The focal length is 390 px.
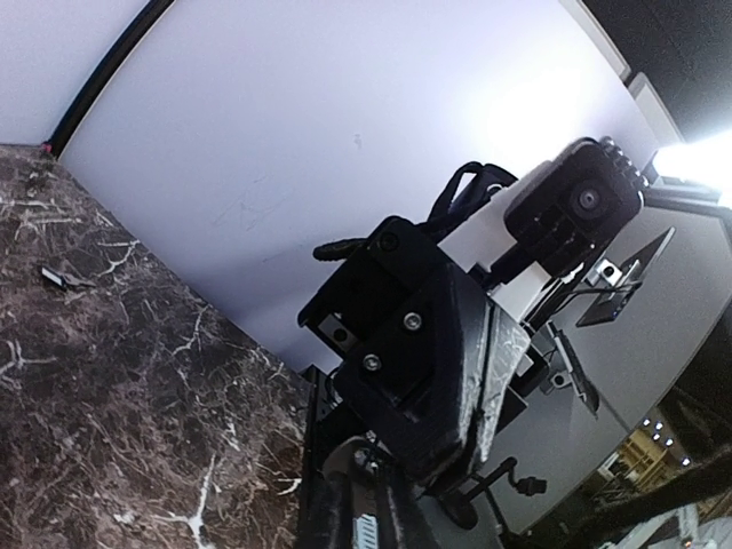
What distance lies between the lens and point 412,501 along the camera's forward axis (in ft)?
0.246

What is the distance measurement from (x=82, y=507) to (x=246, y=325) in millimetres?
552

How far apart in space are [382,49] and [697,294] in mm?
1325

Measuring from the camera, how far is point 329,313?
16.7cm

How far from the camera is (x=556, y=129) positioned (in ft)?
2.278

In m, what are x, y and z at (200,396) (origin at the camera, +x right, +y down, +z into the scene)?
(-0.193, 0.149, 0.446)

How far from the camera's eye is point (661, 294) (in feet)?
3.364

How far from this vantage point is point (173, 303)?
1.857 ft

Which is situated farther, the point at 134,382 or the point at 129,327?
the point at 129,327

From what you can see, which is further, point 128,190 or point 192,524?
point 128,190

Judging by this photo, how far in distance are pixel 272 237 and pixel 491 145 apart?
453 mm

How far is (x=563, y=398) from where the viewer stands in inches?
41.77

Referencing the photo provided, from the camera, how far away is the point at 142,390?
37.3cm

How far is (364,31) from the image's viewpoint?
0.638 meters

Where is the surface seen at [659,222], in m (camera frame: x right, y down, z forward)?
(0.738, -0.131, 0.754)

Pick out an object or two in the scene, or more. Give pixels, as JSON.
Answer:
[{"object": "keyring", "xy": [355, 456]}]

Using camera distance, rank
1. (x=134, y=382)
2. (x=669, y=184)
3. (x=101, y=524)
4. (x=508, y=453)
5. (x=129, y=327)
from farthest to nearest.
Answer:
(x=508, y=453) → (x=669, y=184) → (x=129, y=327) → (x=134, y=382) → (x=101, y=524)

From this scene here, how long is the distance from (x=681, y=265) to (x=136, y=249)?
1520mm
